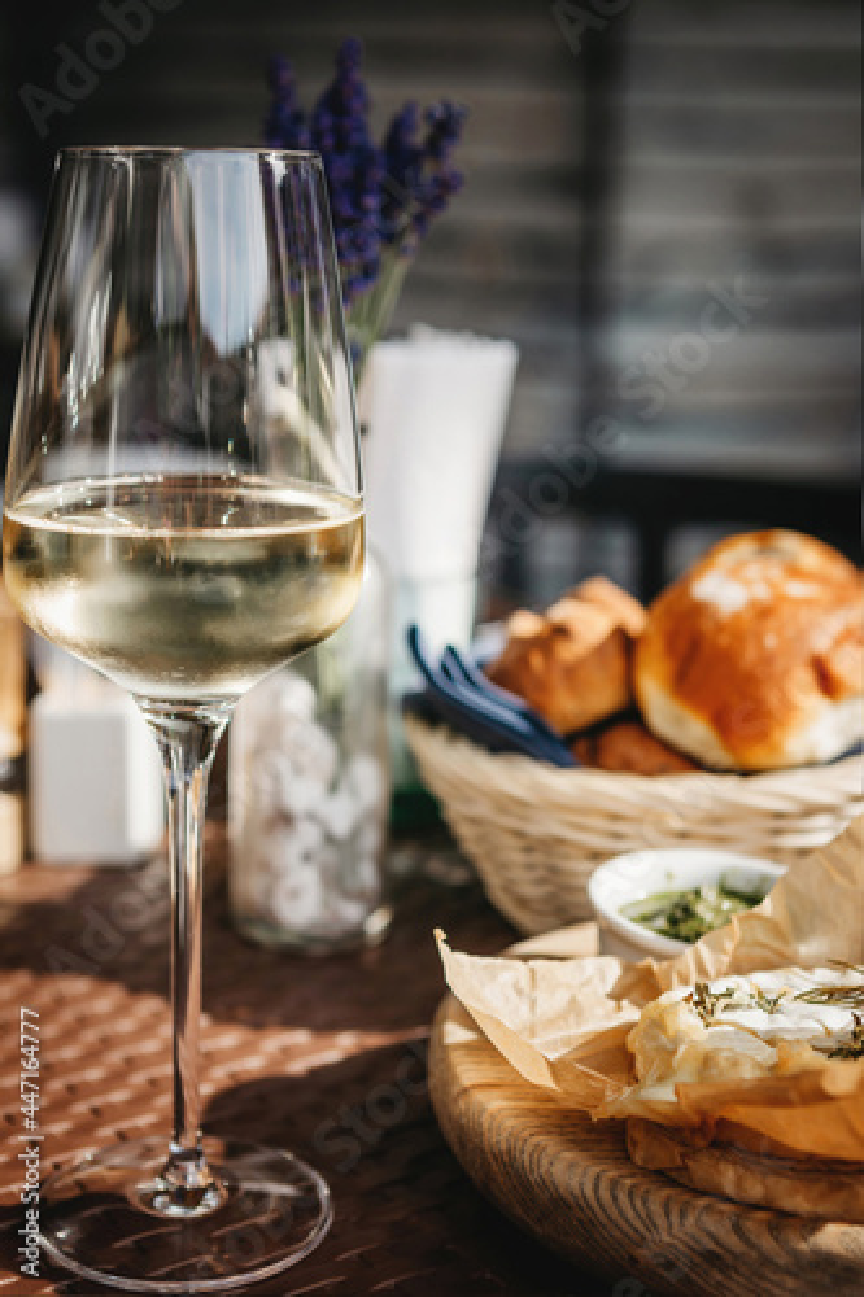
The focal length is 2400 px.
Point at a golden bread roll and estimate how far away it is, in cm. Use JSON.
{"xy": [574, 654], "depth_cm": 97.0}
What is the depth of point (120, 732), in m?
0.961
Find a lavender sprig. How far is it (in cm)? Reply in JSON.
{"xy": [369, 180], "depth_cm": 90.5}
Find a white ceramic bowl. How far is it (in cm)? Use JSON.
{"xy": [665, 878], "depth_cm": 84.7}
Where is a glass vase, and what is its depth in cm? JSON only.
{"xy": [317, 792], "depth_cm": 93.8}
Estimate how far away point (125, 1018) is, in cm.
85.5
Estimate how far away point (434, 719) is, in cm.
96.0
